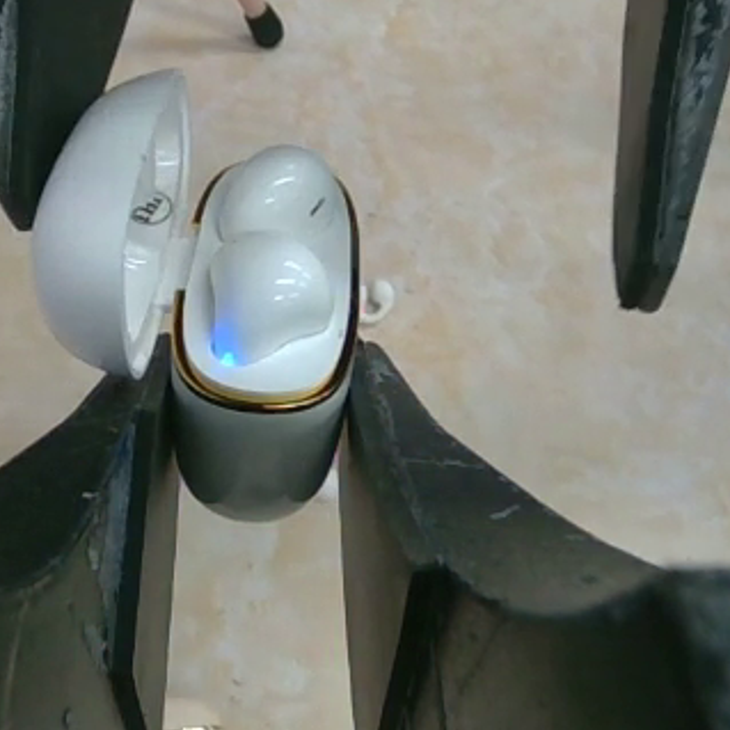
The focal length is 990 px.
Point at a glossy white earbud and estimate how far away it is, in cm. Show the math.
Position in the image: (268, 273)
Edges: (214, 299), (331, 296)
Span in pixels = sqrt((331 - 214)**2 + (299 - 296)**2) = 117 px
Physical span ~ 1.4 cm
Depth = focal length * physical span / span in pixels = 990 * 1.4 / 117 = 11.8 cm
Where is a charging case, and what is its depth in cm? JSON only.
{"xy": [120, 250], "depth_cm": 10.9}
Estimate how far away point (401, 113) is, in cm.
59.3
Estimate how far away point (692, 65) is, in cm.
10.7
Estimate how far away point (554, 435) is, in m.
0.46
